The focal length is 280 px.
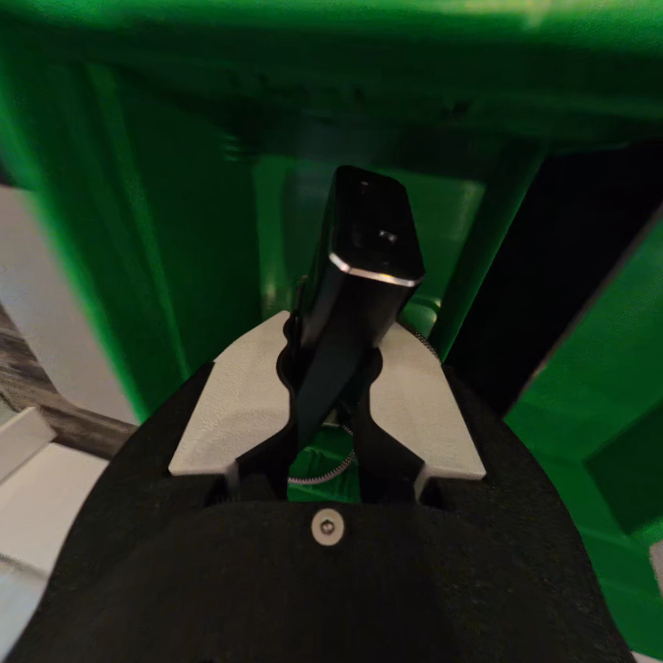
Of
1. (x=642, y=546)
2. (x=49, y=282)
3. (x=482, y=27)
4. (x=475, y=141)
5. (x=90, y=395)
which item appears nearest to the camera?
(x=482, y=27)

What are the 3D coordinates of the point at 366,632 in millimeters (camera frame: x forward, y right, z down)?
(38, 5, 42)

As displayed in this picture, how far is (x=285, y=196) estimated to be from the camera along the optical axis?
0.506 feet

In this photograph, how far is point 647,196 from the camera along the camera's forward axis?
0.210ft

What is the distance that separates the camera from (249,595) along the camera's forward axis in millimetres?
42

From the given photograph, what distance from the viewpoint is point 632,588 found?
158 millimetres

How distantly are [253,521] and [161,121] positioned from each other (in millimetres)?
118

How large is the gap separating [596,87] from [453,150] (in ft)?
0.28

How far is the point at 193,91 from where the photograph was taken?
0.295 feet

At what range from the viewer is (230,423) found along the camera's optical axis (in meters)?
0.07

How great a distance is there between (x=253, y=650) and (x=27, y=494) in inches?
129.90

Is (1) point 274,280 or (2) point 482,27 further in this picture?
(1) point 274,280

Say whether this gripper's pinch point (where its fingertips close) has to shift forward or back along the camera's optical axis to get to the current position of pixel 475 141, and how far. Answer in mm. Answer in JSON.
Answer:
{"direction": "back", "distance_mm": 21}

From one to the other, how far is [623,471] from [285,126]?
29.0cm

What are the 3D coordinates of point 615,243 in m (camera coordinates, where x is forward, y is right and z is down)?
(0.070, 0.072, -0.022)

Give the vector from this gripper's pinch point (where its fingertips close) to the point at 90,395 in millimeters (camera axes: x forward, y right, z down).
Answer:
(188, -286, 85)

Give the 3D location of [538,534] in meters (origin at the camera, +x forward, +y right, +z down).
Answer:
(0.052, 0.039, 0.038)

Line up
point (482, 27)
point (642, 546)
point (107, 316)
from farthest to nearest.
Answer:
1. point (642, 546)
2. point (107, 316)
3. point (482, 27)

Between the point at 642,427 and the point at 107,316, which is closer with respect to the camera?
the point at 107,316

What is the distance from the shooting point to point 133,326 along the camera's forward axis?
10.3cm

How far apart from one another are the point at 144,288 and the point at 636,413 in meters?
0.28

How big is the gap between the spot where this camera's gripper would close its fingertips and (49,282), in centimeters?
26.2

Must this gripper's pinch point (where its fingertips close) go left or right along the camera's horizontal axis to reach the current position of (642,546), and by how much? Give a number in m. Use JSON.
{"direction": "right", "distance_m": 0.194}

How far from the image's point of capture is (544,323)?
90mm

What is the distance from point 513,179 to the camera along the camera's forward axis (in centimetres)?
12.1

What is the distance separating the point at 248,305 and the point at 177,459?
12.5cm

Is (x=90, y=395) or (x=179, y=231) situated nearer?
(x=179, y=231)
